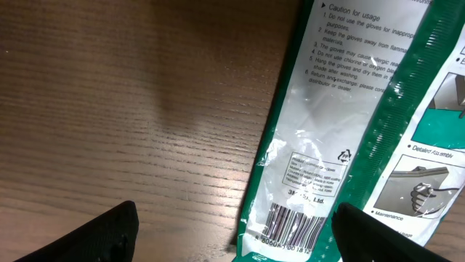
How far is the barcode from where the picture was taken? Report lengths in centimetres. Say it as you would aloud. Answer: sixteen centimetres
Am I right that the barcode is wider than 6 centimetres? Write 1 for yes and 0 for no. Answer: 0
